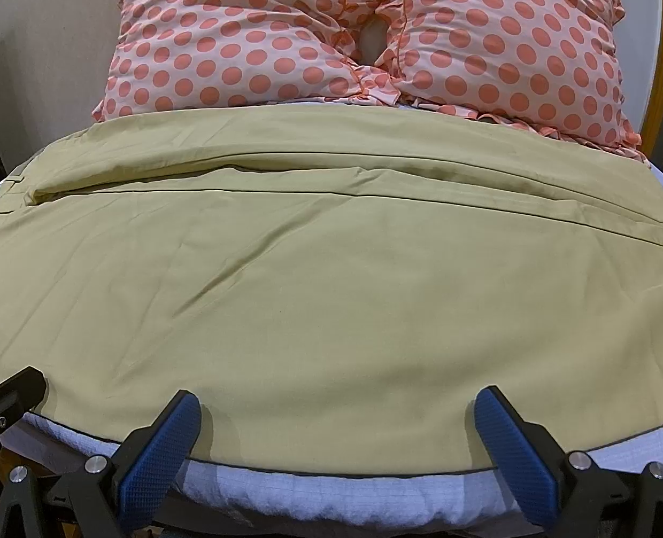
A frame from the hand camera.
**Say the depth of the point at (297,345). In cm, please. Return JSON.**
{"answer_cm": 13.1}

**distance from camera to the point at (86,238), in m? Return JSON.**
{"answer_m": 0.201}

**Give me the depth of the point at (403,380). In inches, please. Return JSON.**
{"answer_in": 4.6}

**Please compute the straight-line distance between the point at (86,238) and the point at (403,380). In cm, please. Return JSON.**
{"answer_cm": 24.1}

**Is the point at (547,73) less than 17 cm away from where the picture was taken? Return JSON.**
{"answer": false}

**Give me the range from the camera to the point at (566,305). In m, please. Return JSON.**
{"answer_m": 0.141}

